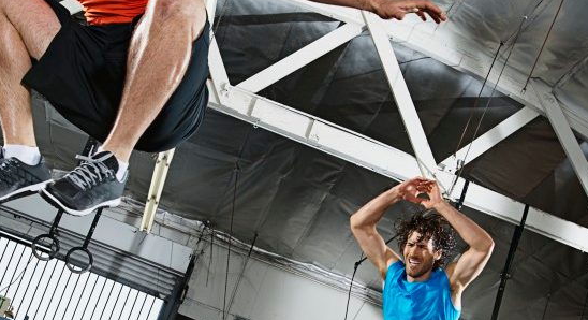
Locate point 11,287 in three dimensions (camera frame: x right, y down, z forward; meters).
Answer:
(-3.00, 1.35, 9.66)

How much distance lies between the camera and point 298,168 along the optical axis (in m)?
8.53

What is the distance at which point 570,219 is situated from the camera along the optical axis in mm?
8002

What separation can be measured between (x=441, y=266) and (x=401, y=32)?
292 centimetres

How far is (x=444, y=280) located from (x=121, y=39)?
2.00 metres

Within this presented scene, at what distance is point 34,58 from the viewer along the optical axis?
211 centimetres

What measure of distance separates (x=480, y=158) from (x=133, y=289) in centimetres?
443

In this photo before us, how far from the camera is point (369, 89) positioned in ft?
24.2

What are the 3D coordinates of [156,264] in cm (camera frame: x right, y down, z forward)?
(-155, 118, 1026)

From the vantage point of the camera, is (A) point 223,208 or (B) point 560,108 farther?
(A) point 223,208

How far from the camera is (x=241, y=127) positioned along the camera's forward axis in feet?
26.4

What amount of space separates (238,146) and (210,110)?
41.2 inches

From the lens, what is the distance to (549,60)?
6421 mm

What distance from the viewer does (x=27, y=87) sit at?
6.91 ft

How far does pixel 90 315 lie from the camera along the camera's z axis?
987 centimetres

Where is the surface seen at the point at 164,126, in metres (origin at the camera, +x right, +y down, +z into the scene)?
(-0.32, -0.08, 2.26)

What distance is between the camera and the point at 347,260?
10.2 m

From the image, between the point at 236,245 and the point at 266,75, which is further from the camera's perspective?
the point at 236,245

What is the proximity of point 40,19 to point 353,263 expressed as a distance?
27.3ft

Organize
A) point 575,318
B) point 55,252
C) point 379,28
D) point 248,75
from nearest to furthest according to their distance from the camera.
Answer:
1. point 55,252
2. point 379,28
3. point 248,75
4. point 575,318

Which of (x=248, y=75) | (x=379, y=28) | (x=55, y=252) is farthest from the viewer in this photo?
(x=248, y=75)

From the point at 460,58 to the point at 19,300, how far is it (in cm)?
559

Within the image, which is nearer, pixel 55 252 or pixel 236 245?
pixel 55 252
